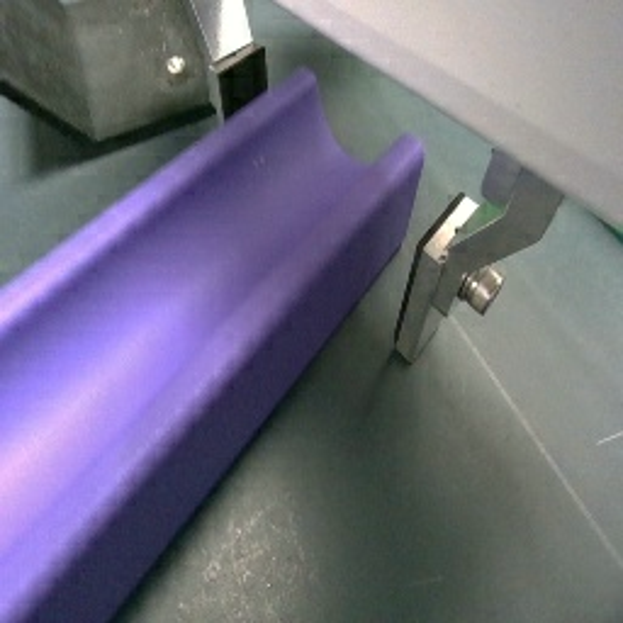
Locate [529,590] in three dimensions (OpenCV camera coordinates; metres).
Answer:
(0.059, 0.055, 0.098)

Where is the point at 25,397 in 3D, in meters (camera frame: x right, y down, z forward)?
(-0.077, 0.018, 0.104)

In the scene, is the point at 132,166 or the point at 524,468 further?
the point at 132,166

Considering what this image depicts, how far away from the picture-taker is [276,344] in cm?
9.9

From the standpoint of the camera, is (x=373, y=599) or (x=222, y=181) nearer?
(x=373, y=599)

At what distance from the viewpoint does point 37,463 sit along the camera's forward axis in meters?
0.100

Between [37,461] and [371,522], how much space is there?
9.1cm

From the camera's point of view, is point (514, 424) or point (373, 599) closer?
point (373, 599)

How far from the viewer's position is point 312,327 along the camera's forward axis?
11.4cm

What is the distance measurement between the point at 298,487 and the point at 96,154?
5.96 inches

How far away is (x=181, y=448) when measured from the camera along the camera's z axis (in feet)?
0.276

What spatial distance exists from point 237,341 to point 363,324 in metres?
0.059

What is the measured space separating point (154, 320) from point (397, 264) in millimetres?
90

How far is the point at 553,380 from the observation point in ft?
0.414

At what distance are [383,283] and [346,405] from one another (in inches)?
1.64

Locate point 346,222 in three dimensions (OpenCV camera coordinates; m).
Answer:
(0.012, -0.019, 0.110)

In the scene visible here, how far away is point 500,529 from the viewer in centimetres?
10.5

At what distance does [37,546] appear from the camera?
69mm

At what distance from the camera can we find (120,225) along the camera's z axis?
10.7 centimetres

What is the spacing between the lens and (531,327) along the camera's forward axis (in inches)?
5.36

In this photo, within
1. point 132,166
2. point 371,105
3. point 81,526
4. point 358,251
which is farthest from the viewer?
point 371,105

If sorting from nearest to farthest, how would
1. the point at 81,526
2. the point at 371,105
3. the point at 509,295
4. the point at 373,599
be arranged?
the point at 81,526, the point at 373,599, the point at 509,295, the point at 371,105

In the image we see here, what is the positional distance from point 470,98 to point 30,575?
10.1 cm
